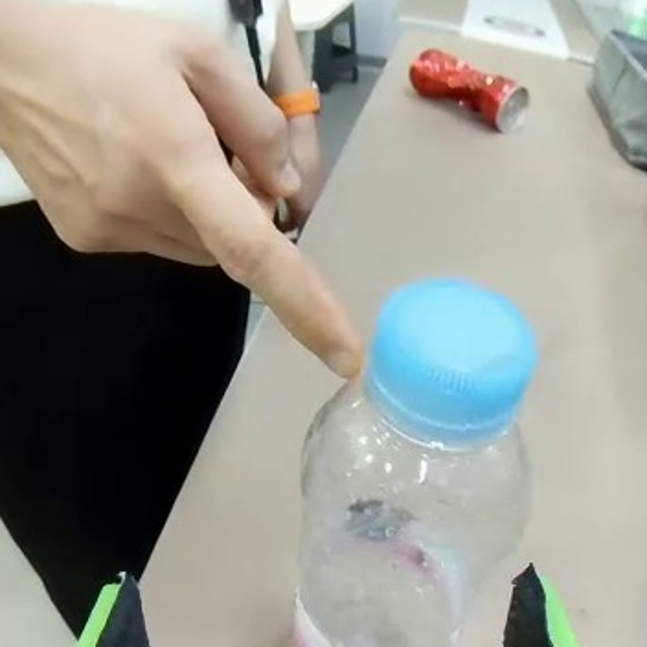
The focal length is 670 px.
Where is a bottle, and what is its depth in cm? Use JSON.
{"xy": [416, 502], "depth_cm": 13.7}
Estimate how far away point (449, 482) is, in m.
0.134
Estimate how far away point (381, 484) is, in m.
0.138
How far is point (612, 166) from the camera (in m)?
0.567
